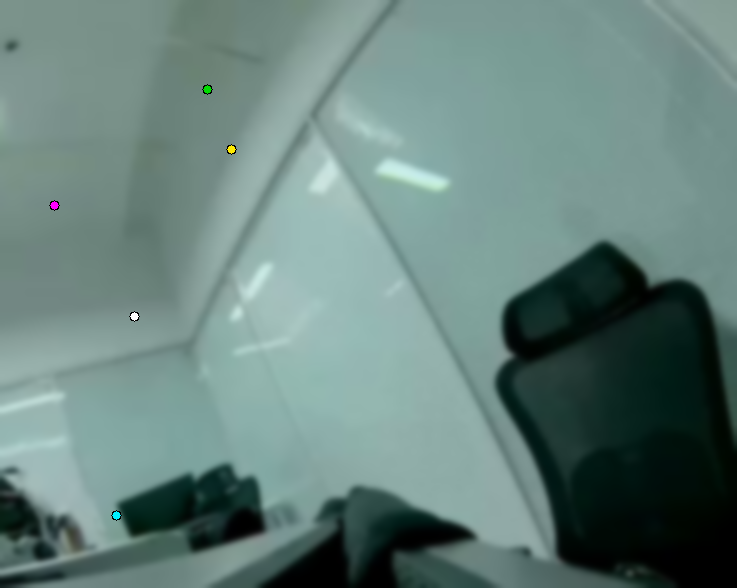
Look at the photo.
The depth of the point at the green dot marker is 215 cm.
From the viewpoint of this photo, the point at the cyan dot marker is 184 cm away.
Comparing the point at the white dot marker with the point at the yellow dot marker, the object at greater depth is the point at the white dot marker.
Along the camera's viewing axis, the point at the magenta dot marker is 234 cm out.
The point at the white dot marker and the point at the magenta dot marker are 129 cm apart.
